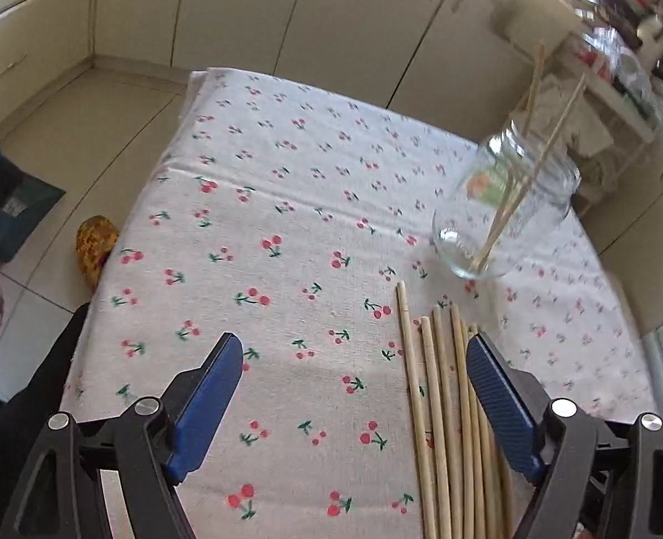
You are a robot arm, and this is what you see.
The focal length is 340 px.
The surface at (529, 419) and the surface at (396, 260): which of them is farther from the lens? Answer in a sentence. Of the pair the surface at (529, 419) and the surface at (396, 260), the one farther out is the surface at (396, 260).
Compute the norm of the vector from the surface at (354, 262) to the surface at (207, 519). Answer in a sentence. In the real scene, the surface at (354, 262) and the surface at (207, 519) are separated by 7.3 inches, point to point.
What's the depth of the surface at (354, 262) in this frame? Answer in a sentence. The range from the camera to the surface at (354, 262) is 9.3 inches.
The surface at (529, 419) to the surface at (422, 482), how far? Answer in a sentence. The real-world distance between the surface at (529, 419) and the surface at (422, 482) is approximately 4.8 inches.
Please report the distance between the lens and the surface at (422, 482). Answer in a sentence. In camera coordinates, the surface at (422, 482) has a depth of 6.2 inches.
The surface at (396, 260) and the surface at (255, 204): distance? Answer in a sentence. The segment joining the surface at (396, 260) and the surface at (255, 204) has a length of 4.4 inches.
